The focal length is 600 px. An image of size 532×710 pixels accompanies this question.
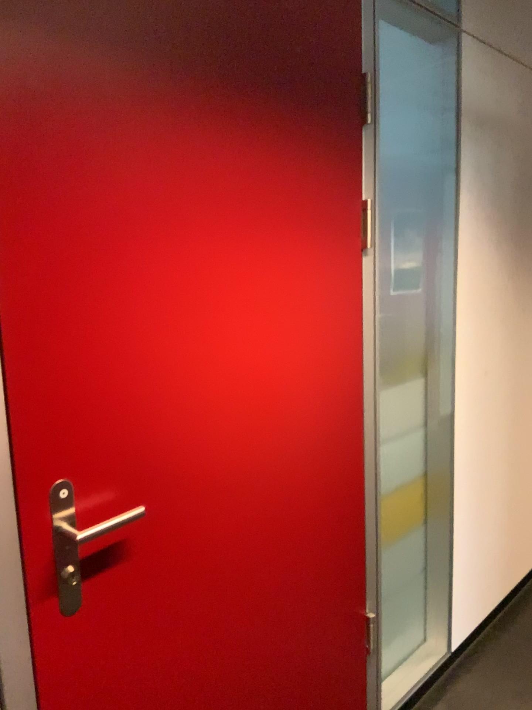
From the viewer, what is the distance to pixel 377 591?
181 centimetres

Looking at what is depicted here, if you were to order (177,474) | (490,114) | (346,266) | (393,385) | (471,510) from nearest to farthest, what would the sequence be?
(177,474), (346,266), (393,385), (490,114), (471,510)

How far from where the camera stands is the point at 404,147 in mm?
1916

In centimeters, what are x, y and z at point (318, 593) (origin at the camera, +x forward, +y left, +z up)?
(151, -14, -62)

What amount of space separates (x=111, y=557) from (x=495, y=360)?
5.11 ft

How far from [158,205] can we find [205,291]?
0.19 meters

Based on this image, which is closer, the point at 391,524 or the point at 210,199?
the point at 210,199

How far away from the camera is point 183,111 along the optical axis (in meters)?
1.09

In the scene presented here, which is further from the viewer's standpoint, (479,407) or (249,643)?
(479,407)

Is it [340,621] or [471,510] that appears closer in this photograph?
[340,621]

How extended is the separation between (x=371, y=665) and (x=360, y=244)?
1215 mm

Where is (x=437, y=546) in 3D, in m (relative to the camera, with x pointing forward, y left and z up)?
(2.06, -0.60, -0.69)

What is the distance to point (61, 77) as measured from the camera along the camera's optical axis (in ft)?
3.01

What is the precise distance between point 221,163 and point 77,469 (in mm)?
632

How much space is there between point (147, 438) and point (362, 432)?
2.36 feet

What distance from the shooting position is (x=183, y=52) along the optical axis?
3.53 ft

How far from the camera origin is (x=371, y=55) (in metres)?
1.50

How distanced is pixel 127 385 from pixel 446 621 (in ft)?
5.40

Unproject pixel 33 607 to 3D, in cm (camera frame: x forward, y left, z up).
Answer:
(96, 37, -42)

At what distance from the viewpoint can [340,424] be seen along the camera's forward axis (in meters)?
1.53

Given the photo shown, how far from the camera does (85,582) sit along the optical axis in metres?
1.02

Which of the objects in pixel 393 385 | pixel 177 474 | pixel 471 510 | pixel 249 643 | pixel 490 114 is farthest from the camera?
pixel 471 510

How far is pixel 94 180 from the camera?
0.97m
